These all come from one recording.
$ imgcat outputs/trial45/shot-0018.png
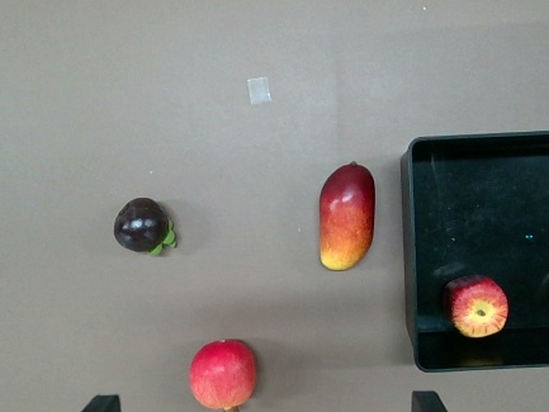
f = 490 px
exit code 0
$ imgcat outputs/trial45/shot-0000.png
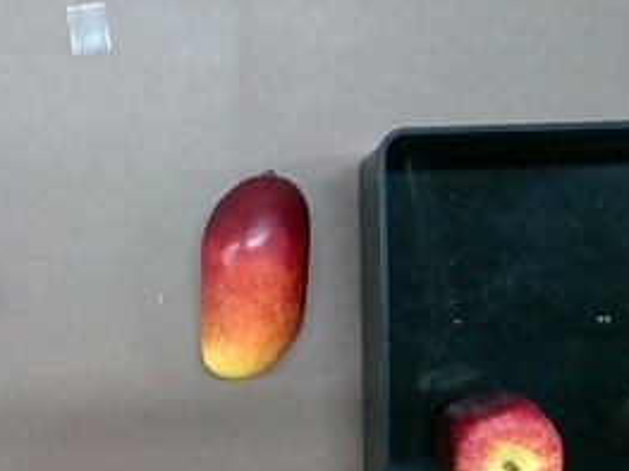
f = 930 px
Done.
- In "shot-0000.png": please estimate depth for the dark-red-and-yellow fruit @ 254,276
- 52.6 cm
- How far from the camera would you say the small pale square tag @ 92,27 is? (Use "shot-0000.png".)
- 55.9 cm
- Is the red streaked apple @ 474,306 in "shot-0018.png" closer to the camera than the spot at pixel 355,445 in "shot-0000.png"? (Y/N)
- Y
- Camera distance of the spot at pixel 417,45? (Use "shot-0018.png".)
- 57.3 cm
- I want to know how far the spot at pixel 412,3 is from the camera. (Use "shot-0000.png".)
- 58.8 cm
